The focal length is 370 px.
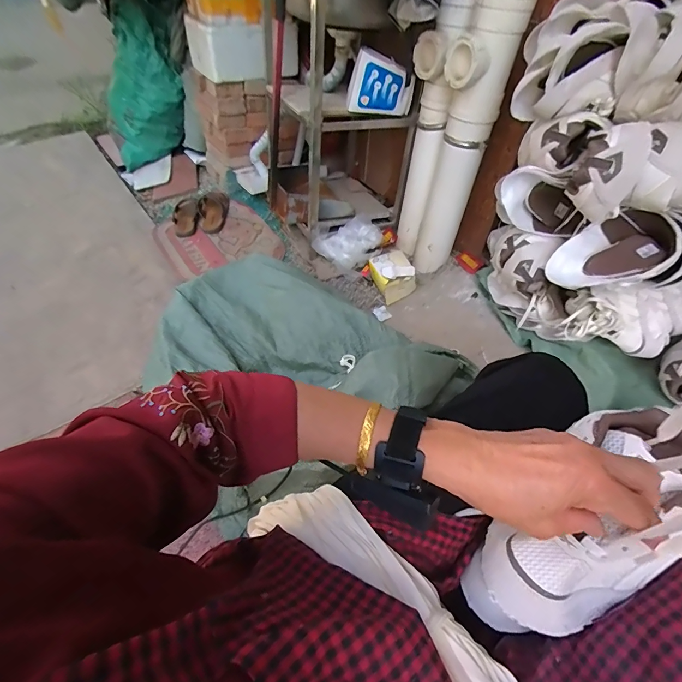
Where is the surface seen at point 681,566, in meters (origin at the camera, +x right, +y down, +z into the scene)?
(0.260, 0.172, 0.285)

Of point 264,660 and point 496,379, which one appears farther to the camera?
point 496,379

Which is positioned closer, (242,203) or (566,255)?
(566,255)

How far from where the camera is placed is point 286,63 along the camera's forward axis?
1.30 m

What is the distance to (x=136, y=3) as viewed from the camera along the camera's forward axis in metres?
1.47

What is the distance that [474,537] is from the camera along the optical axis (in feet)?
1.19

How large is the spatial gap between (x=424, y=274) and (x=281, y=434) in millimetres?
983

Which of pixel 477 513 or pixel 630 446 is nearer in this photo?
pixel 630 446

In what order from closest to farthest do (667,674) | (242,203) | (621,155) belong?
(667,674)
(621,155)
(242,203)

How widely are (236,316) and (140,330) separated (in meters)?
0.34

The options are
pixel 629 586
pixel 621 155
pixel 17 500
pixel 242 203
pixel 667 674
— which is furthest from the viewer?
pixel 242 203

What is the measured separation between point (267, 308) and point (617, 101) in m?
0.77

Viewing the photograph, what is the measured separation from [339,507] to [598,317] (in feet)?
2.33

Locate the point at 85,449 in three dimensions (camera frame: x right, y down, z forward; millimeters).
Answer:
(-148, 63, 216)

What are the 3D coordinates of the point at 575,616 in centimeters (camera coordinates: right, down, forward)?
(18.3, 21.5, 29.1)

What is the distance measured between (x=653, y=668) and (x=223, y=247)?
136.2 cm

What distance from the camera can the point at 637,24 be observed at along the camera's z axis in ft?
1.86

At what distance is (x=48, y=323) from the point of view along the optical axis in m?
1.09

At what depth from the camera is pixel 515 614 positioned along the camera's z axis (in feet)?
0.97

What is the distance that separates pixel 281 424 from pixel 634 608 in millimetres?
303

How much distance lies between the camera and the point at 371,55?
0.96 m

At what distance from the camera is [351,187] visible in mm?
1463

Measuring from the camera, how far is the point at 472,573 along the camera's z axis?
14.00 inches
